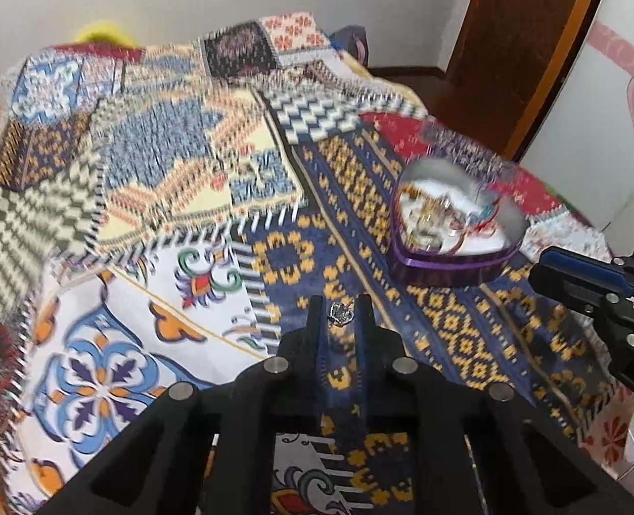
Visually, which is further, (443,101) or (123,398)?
(443,101)

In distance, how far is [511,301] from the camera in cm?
17.6

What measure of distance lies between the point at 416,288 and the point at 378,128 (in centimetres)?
17.4

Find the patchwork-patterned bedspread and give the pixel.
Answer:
[150, 214]

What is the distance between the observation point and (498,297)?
17.9 centimetres

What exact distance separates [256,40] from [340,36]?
864 millimetres

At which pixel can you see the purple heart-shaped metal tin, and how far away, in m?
[453,229], 0.191 m

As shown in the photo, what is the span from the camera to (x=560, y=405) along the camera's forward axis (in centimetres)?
13.3

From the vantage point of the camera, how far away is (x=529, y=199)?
0.804ft

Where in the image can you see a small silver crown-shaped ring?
[341, 314]

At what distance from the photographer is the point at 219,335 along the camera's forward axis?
17.1 cm

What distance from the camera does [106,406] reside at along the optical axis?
10.9 cm

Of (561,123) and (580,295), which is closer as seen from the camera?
(580,295)

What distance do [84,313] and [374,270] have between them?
7.22 inches

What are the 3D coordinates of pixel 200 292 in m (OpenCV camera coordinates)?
(-0.073, 0.023, 0.185)

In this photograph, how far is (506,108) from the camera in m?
1.46

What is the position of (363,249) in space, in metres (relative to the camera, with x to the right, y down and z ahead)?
(0.031, -0.005, 0.208)

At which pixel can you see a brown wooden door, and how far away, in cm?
(529,2), 94.3 cm

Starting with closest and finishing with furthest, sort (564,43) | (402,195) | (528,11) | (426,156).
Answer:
1. (402,195)
2. (426,156)
3. (564,43)
4. (528,11)

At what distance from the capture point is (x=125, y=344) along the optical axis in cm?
14.3

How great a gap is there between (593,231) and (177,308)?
36.0 cm
